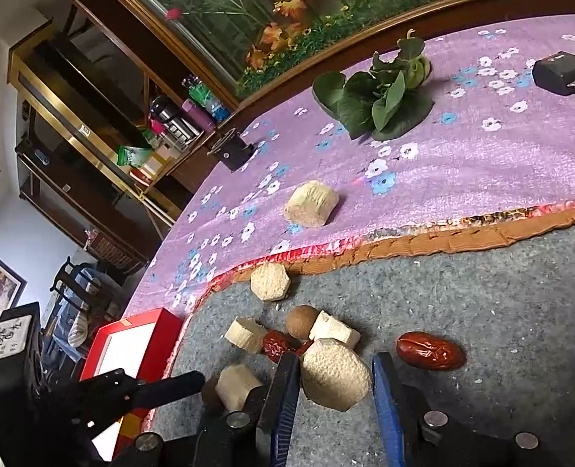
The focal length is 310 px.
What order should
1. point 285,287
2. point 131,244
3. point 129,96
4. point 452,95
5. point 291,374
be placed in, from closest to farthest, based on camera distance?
1. point 291,374
2. point 285,287
3. point 452,95
4. point 129,96
5. point 131,244

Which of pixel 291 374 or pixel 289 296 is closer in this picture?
pixel 291 374

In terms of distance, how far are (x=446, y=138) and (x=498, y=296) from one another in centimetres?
16.2

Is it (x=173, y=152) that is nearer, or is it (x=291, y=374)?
(x=291, y=374)

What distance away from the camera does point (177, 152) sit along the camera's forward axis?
5.944 feet

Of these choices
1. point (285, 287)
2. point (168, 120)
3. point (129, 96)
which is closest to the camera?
point (285, 287)

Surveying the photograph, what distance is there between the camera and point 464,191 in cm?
17.9

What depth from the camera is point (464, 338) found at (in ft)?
0.40

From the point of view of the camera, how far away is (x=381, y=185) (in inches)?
9.61

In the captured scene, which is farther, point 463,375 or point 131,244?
point 131,244

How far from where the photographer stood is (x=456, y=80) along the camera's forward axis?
11.64 inches

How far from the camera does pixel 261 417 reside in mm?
76

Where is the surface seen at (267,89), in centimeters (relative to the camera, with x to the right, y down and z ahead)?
(-11.2, -67.9, 134.2)

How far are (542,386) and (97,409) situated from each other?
0.25 meters

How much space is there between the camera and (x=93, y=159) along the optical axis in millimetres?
2157

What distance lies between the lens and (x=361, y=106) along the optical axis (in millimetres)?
303

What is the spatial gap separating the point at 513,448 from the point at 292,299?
0.588 ft

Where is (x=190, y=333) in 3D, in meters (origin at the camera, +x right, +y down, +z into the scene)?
(-0.097, 0.093, 0.280)

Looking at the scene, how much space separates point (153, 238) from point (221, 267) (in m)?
4.09

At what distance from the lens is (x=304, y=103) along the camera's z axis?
0.60 meters

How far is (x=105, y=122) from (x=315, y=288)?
2420mm

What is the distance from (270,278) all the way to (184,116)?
1.86m

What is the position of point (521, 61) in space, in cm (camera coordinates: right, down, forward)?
(25.1, -21.6, 23.9)
